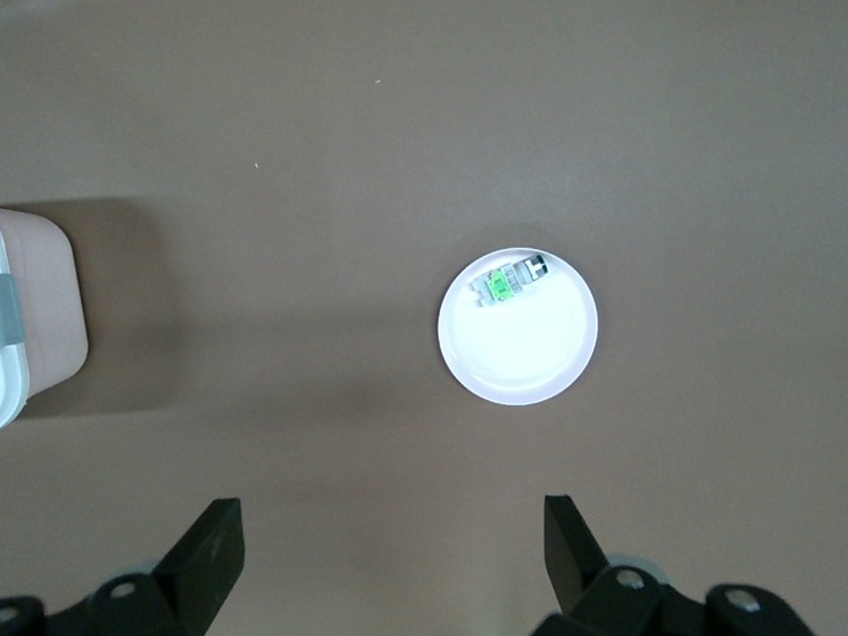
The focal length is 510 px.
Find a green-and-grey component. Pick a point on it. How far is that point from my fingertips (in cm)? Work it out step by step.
Where the fingertips would meet: pixel (393, 506), depth ≈ 16.4 cm
Green-and-grey component: pixel (498, 285), depth ≈ 57.1 cm
Ahead = object depth − fingertip depth = 57.1 − 16.4 = 40.7 cm
Right of the fingertips ≈ 9.1 cm
Down from the fingertips ≈ -9.8 cm
Distance = √(ahead² + right² + down²) = √(40.7² + 9.1² + (-9.8)²) = 42.8 cm
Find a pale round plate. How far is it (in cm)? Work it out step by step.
Location: (517, 351)
Edges: (437, 326), (596, 326)
Apparent size = 596 − 437 = 159 px
Actual size ≈ 18.3 cm
Depth = focal length × actual size ÷ apparent size = 510 × 18.3 ÷ 159 = 58.7 cm
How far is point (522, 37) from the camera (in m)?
0.56
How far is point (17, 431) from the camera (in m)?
0.64
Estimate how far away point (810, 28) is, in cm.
55.3
